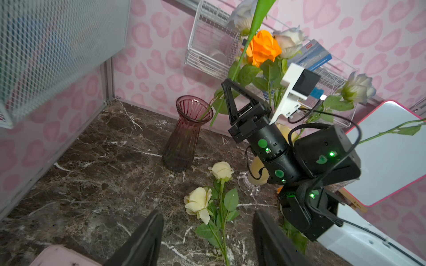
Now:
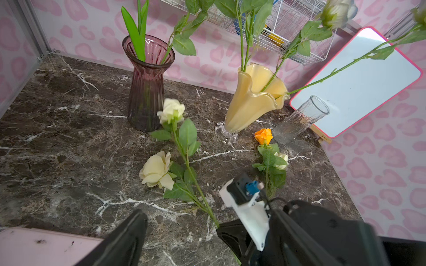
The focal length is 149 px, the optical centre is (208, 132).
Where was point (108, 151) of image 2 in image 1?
[142, 186]
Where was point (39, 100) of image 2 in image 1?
[99, 134]
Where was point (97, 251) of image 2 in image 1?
on the gripper
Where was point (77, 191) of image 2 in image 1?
[111, 219]
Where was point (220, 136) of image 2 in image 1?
[243, 186]
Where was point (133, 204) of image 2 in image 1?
hidden
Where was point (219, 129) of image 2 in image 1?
[242, 179]
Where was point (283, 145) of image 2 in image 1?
hidden
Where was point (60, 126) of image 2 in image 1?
[109, 157]
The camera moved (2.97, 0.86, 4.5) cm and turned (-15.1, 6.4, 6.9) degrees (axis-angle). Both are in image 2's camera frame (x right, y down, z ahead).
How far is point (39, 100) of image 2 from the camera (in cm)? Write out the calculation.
Same point in image 1: (99, 134)
Lens distortion: small
With the camera's turn undone = (99, 134) rotated by (15.1, -6.4, -6.9) degrees = (67, 108)
Parallax in x = 67 − 39 = 28 px
Pixels from centre = 67 − 208 = -141 px
Depth = (focal length × move right − pixels from centre × move ahead) / parallax = (149 × 2.97 − (-141) × 4.5) / 28 = (442.53 − (-634.5)) / 28 = 1077.03 / 28 = 38.5 cm
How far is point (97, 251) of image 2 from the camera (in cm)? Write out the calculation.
Same point in image 1: it moves with the camera, so can't triangulate
Depth ≈ 6.1 cm
